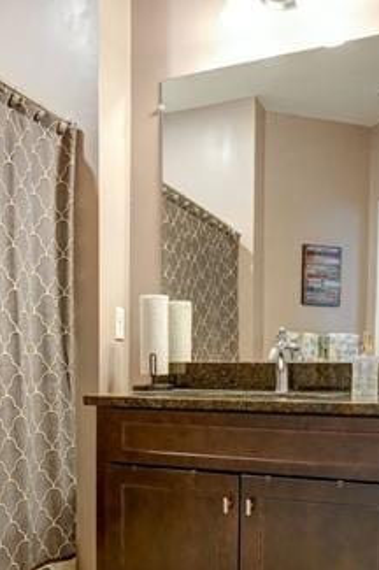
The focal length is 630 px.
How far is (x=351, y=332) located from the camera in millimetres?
2270

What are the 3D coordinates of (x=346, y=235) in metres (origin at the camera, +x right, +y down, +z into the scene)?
(0.53, -0.15, 2.33)

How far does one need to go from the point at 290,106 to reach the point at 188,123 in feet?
1.24

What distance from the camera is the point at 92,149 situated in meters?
2.37

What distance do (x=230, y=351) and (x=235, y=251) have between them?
37cm

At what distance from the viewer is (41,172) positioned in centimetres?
216

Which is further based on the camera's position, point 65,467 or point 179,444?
point 65,467

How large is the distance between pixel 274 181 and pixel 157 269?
0.53 m

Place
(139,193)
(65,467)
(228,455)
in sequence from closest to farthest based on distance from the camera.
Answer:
(228,455) < (65,467) < (139,193)

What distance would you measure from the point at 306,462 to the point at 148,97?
1573mm

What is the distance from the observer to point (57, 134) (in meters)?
2.27

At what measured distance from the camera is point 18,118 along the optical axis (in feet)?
6.79

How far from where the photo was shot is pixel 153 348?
2307 millimetres

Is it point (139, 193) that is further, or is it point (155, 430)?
point (139, 193)

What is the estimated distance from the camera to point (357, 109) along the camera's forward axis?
2.37 meters

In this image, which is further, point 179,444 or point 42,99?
point 42,99

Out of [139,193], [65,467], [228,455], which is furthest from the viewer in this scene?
[139,193]

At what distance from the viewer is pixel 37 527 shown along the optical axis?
202cm

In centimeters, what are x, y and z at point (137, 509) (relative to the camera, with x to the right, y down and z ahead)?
(-16, 69, 184)

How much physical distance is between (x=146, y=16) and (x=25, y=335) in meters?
1.38

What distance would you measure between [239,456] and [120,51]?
163cm

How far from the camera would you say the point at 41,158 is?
85.4 inches

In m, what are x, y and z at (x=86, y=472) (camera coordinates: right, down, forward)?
(-0.38, 0.71, 2.26)
